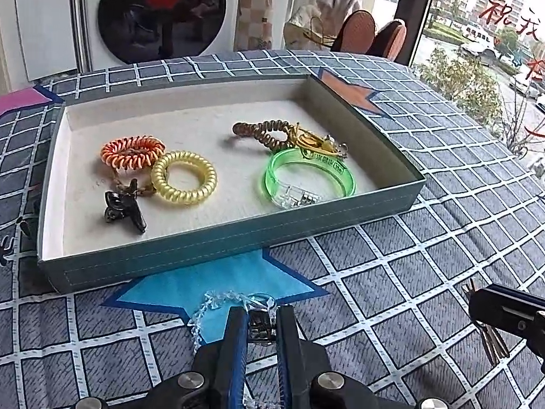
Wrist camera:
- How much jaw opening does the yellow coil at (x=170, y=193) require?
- The width of the yellow coil at (x=170, y=193) is 5.2 cm.
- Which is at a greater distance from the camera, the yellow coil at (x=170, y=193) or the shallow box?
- Of the yellow coil at (x=170, y=193) and the shallow box, the camera is farther from the yellow coil.
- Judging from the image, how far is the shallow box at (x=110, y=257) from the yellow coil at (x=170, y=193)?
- The actual distance between the shallow box at (x=110, y=257) and the yellow coil at (x=170, y=193) is close to 7.6 cm.
